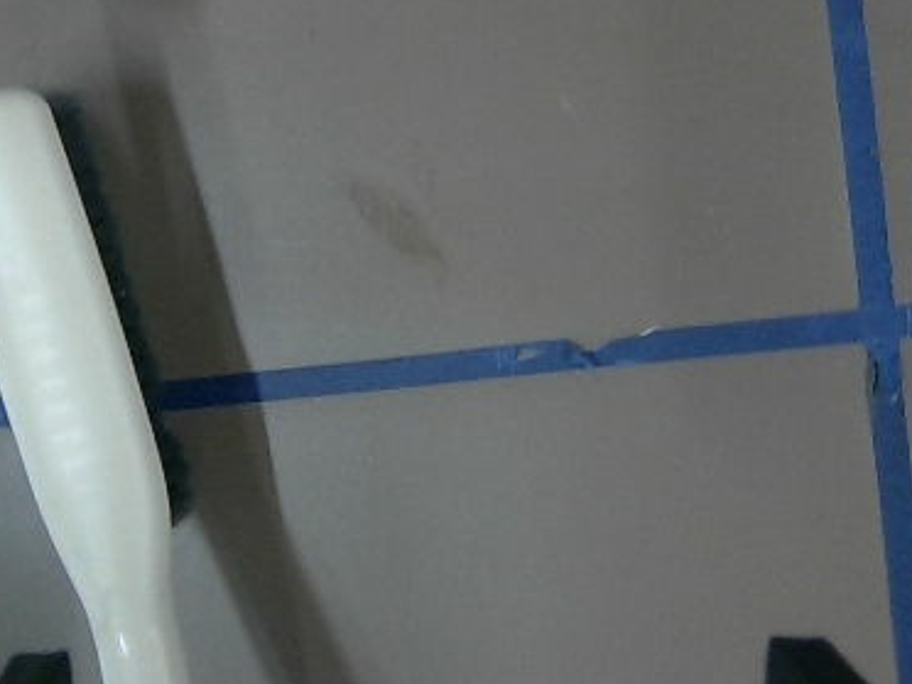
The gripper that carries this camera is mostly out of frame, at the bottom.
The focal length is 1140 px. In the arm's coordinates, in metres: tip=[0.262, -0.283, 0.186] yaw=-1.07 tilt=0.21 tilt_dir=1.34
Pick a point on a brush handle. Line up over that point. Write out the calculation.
Brush handle: pixel (23, 241)
Spot straight below the gripper: (465, 462)
Offset right in the picture ≈ -0.120 m
Offset up in the picture ≈ 0.069 m
Picture right, in the arm's axes = (cos(yaw), sin(yaw)) = (cos(-1.07), sin(-1.07)) = (0.480, -0.877)
Picture up, in the arm's axes = (-sin(yaw), cos(yaw)) = (0.877, 0.480)
Move = offset right × picture right + offset up × picture up = -0.120 × (0.480, -0.877) + 0.069 × (0.877, 0.480) = (0.003, 0.138) m
Target = tip + move = (0.262, -0.283) + (0.003, 0.138) = (0.265, -0.145) m
Distance to move = √(0.003² + 0.138²) = 0.138 m
Lined up already (within 0.02 m)? 0.138 ≥ 0.02, so no
